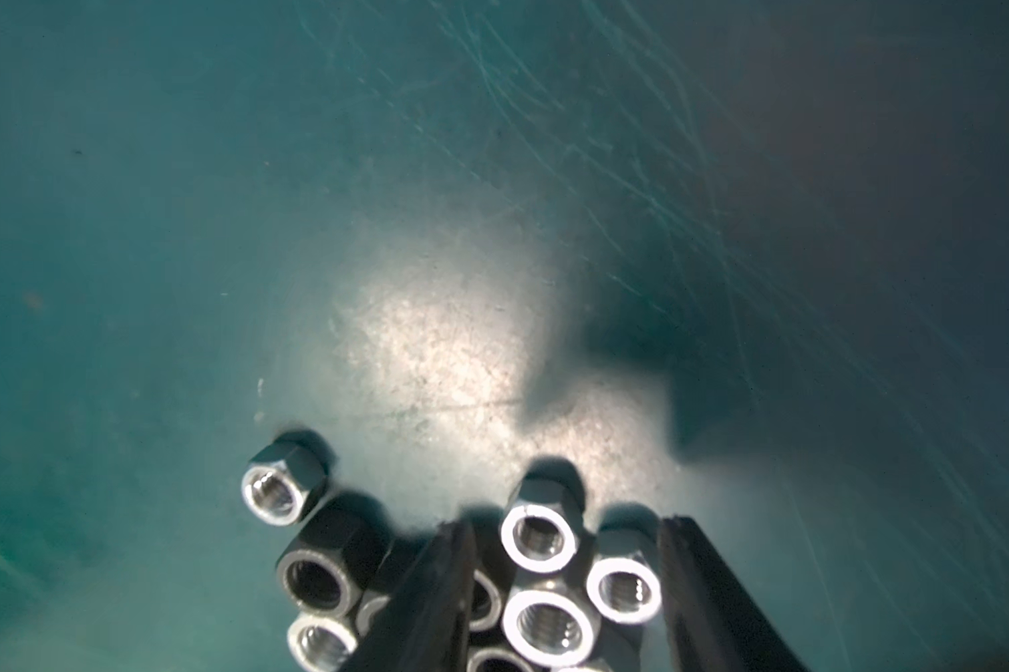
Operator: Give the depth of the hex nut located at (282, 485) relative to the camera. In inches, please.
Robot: about 5.0in
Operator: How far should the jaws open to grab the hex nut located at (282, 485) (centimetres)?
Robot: about 2.0cm
